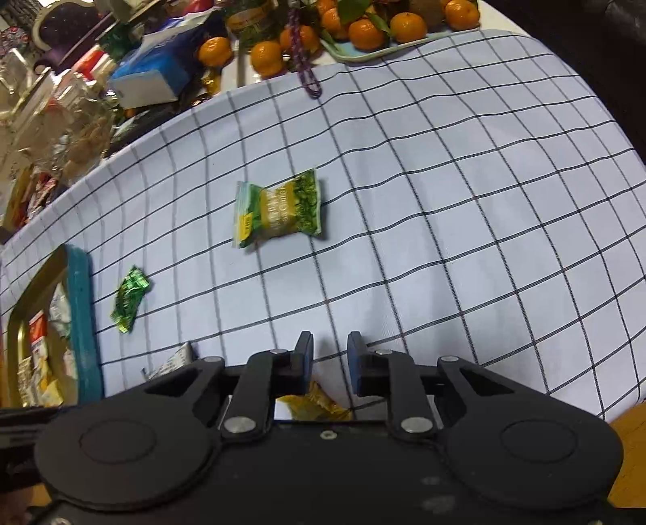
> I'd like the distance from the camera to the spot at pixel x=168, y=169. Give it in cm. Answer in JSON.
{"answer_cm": 27.8}
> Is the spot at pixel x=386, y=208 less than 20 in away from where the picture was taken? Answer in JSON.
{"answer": true}
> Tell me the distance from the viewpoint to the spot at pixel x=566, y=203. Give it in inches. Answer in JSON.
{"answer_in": 6.8}
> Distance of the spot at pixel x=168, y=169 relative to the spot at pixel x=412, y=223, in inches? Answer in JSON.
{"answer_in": 10.0}
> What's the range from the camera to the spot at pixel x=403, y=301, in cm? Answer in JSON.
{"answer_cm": 18.4}
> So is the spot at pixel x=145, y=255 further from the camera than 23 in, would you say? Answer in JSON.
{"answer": false}
